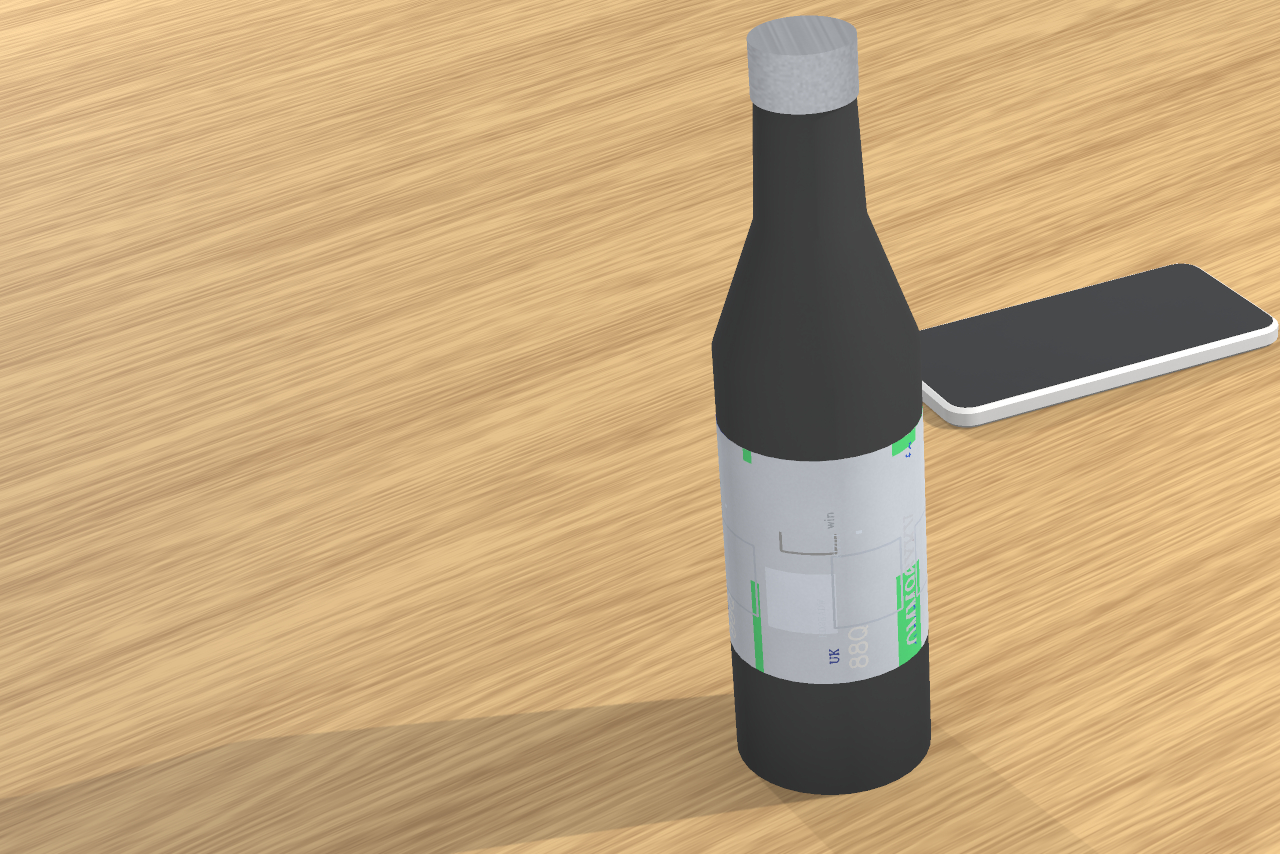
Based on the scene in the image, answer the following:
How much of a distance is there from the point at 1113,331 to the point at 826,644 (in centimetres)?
30.8

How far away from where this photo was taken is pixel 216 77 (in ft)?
4.704

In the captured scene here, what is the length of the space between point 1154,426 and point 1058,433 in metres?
0.035

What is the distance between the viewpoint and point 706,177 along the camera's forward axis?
1.283 metres

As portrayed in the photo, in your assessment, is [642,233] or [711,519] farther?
[642,233]

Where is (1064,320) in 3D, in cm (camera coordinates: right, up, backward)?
(16.4, 4.1, -111.7)

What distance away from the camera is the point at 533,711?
3.017ft

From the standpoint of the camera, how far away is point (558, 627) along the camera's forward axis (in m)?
0.962

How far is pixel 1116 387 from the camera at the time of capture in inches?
42.59

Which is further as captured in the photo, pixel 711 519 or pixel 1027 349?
pixel 1027 349

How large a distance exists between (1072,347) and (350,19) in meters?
0.538

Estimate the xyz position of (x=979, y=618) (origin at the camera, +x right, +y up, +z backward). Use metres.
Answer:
(0.111, -0.063, -0.949)

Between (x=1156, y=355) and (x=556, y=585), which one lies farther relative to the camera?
(x=1156, y=355)

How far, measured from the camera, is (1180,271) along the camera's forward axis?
3.764ft

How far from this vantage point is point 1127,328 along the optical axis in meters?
1.107

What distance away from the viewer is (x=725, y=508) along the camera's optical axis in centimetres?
84.6

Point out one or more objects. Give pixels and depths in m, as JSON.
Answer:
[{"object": "bottle", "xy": [820, 443], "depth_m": 0.811}]

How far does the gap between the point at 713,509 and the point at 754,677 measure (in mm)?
169
